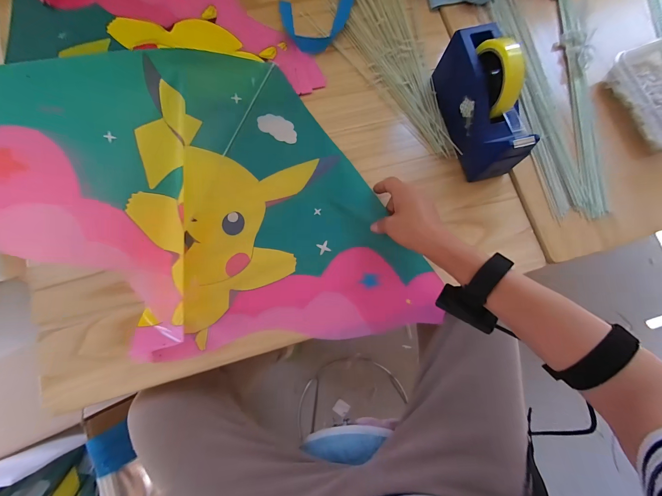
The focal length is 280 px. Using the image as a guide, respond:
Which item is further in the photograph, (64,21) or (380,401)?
(380,401)

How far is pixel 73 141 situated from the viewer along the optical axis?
0.343 m

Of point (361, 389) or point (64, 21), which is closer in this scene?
point (64, 21)

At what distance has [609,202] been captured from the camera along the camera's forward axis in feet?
1.468

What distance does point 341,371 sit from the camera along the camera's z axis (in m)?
0.918

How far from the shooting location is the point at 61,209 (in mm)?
347

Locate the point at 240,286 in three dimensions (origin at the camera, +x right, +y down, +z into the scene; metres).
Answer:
(-0.138, 0.059, 0.429)

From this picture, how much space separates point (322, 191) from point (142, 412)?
0.439 metres

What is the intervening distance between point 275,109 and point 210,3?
24.5 centimetres

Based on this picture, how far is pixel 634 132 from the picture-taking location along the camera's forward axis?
18.24 inches

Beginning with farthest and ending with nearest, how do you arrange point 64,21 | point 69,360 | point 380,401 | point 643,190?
point 380,401 → point 64,21 → point 643,190 → point 69,360

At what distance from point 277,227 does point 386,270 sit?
0.607 feet

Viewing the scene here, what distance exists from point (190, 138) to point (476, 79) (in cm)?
42.7

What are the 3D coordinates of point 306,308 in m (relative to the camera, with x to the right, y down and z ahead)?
(-0.037, 0.092, 0.425)

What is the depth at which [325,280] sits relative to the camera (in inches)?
17.26

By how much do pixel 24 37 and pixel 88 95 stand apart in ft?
1.100

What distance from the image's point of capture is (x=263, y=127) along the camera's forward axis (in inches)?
18.43

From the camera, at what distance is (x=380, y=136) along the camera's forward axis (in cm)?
47.9

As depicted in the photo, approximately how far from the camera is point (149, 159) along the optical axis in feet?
1.301

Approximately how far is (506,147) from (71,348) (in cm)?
67.6

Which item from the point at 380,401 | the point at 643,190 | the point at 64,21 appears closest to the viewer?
the point at 643,190

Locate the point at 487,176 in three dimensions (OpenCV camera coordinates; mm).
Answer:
(247, -113, 442)
